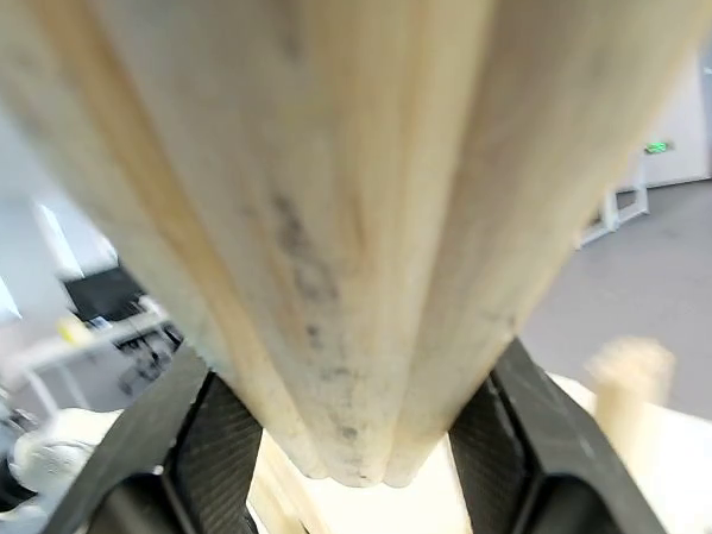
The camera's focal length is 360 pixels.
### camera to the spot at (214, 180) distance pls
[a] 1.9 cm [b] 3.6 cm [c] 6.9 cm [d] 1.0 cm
b

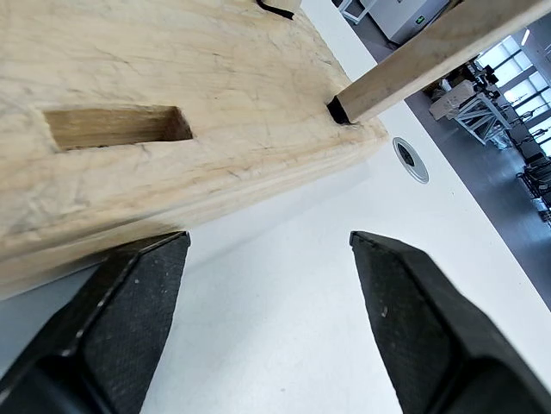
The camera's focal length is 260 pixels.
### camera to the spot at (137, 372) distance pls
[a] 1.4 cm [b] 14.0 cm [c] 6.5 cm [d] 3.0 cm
c

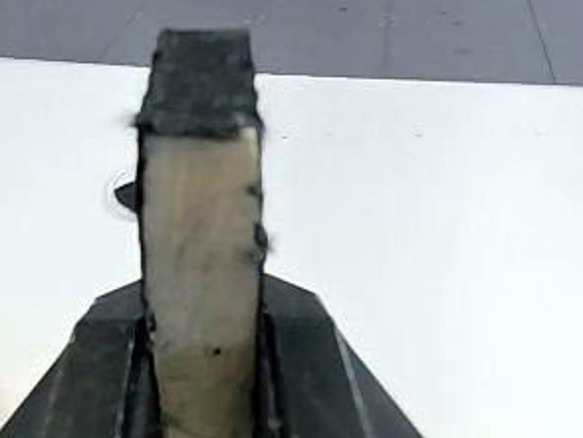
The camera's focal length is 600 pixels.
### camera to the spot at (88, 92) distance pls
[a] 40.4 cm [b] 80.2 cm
a

